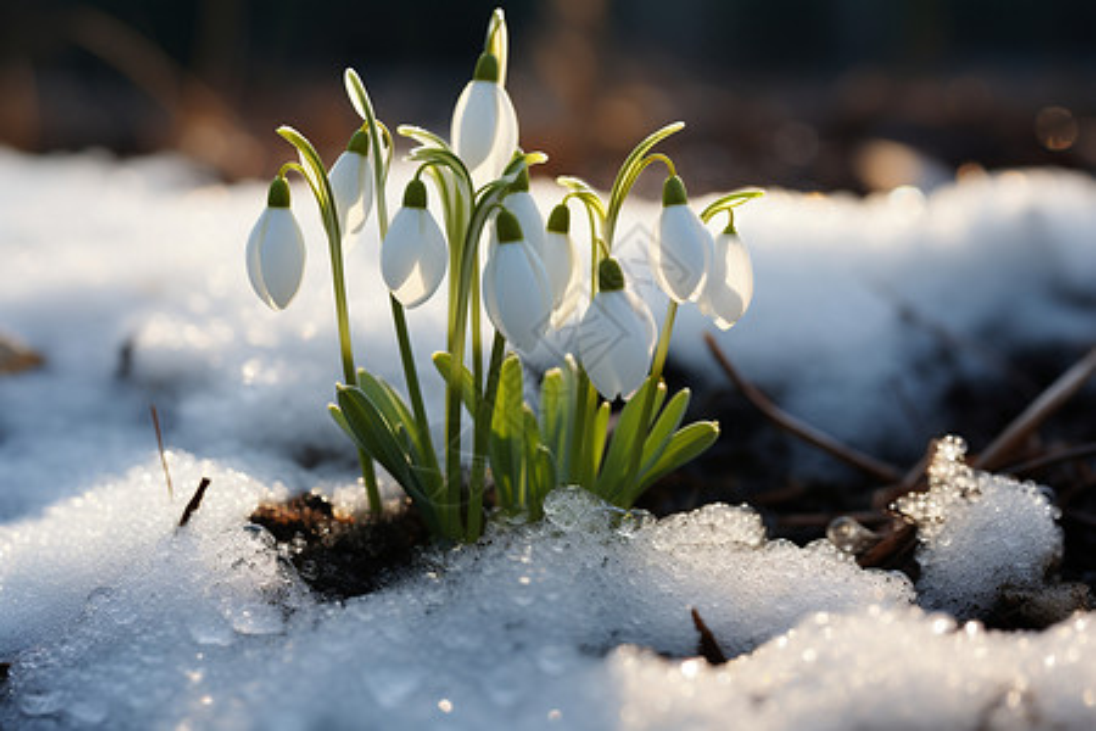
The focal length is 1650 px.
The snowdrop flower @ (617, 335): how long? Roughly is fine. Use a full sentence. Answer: In the real world, the longest dimension of the snowdrop flower @ (617, 335) is about 24 mm.
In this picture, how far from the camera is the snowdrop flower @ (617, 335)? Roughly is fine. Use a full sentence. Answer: The snowdrop flower @ (617, 335) has a depth from the camera of 289 mm.
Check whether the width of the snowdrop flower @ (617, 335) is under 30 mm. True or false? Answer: true
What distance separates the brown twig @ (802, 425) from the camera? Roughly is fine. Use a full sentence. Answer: From the lens, the brown twig @ (802, 425) is about 389 mm away.
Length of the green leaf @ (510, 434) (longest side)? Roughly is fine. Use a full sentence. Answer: In the real world, the longest dimension of the green leaf @ (510, 434) is about 31 mm.
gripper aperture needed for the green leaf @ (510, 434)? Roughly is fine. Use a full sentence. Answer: The estimated width of the green leaf @ (510, 434) is 6 mm.
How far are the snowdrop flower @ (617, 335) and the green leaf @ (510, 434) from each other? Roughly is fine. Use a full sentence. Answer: Measured point to point, the snowdrop flower @ (617, 335) and the green leaf @ (510, 434) are 48 mm apart.
